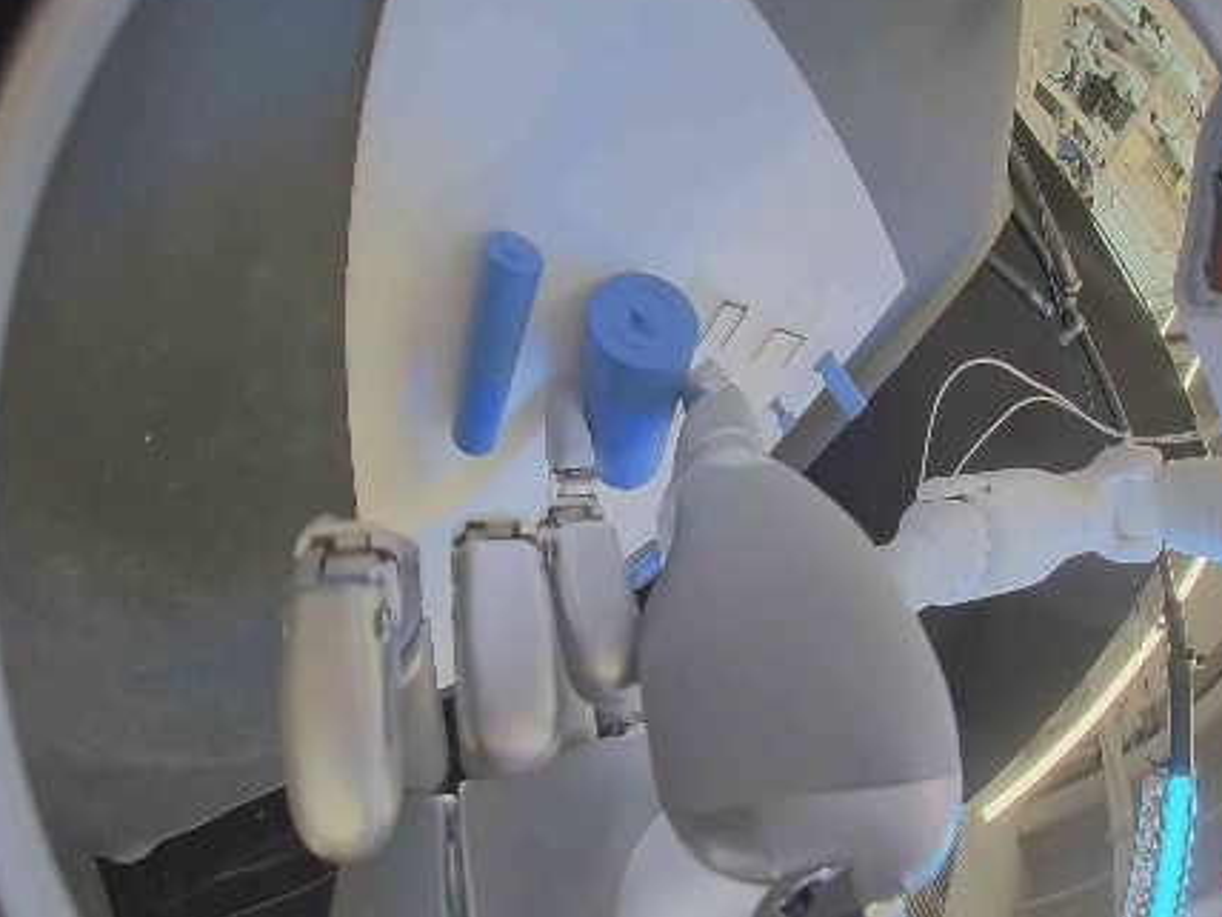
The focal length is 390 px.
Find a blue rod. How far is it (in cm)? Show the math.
Position in the image: (495, 341)
Edge pixels: (478, 456), (515, 237)
Apparent size = √((515 - 478)² + (456 - 237)²) = 222 px
Physical size ≈ 4.9 cm
Depth = focal length · physical size / apparent size = 390 · 4.9 / 222 = 8.6 cm
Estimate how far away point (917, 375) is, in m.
0.602
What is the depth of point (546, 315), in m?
0.101
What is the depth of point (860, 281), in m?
0.217
